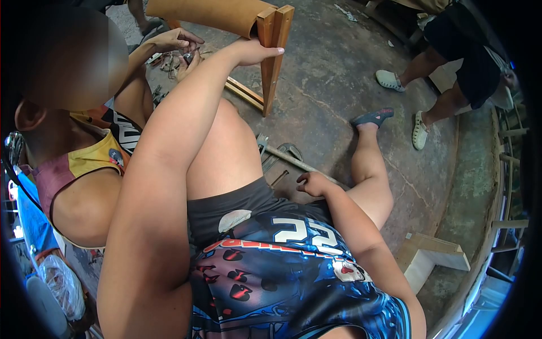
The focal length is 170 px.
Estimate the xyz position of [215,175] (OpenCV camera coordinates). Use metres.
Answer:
(-0.094, 0.001, 0.308)

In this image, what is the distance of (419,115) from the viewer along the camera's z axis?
0.805 m

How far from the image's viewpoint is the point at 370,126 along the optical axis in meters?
0.752

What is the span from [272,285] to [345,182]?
29.63 inches

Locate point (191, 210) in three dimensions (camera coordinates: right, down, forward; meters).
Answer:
(-0.155, 0.073, 0.329)

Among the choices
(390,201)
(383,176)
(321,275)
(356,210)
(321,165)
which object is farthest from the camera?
(321,165)

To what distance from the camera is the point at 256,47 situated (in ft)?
0.925

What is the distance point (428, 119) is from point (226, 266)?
134.6cm

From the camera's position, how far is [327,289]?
0.191 metres

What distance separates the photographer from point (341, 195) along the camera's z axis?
468mm

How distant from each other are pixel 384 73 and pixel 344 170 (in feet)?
2.451

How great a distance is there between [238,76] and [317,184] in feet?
2.373

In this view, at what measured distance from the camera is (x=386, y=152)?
83.8 cm

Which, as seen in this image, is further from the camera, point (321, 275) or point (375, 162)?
point (375, 162)

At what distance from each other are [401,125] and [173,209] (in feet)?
4.082

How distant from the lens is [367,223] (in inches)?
15.07

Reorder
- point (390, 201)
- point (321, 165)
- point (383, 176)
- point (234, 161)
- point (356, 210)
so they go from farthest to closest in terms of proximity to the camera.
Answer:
1. point (321, 165)
2. point (383, 176)
3. point (390, 201)
4. point (356, 210)
5. point (234, 161)

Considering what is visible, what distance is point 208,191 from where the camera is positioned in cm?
31.4

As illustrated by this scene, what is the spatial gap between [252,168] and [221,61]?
0.755 feet

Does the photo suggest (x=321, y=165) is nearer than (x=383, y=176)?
No

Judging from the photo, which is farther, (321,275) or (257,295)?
(321,275)

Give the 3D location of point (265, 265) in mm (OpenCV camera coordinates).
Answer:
(-2, 118, 205)

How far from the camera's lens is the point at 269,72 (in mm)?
435
